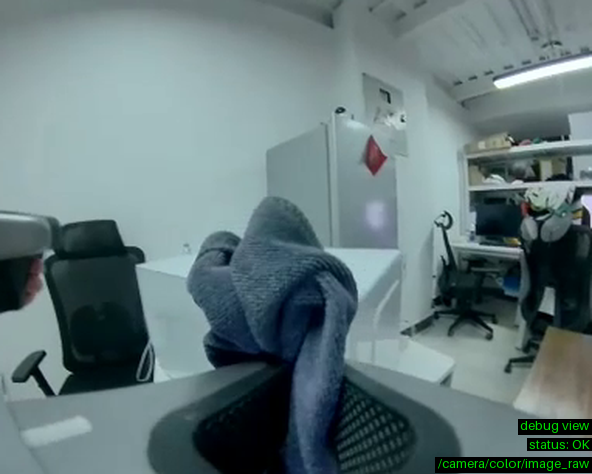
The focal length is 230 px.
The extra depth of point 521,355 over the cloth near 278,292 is 1.143 m.
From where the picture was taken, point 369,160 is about 1.024 m away.
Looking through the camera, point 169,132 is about 1.156 m away.
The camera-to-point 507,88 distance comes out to 2.097 m.
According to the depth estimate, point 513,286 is 1.964 m from the camera.
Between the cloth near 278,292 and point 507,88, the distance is 3.979 m.
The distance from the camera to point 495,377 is 1.121 m.
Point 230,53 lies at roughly 1.254 m from the camera.
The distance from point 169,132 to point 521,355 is 2.871 m.
